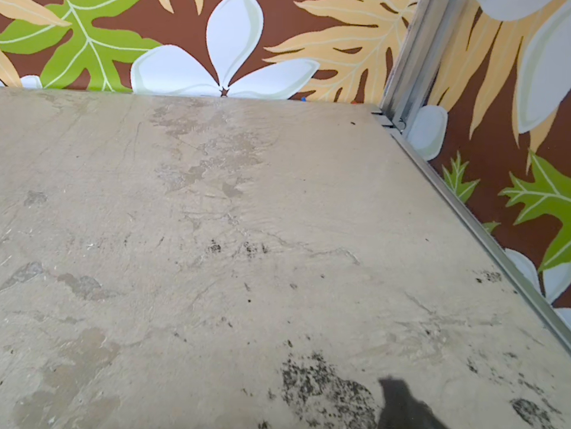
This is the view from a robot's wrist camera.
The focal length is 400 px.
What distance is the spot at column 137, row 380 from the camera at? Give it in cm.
I'd estimate 19.8 cm.
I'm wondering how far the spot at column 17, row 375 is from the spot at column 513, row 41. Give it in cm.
Approximately 48.2 cm.
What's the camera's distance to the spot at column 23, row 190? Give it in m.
About 0.271 m.
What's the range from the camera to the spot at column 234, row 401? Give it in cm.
20.7 cm from the camera.
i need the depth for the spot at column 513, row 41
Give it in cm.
Somewhere near 43.3 cm.
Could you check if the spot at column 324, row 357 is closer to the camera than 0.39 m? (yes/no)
Yes
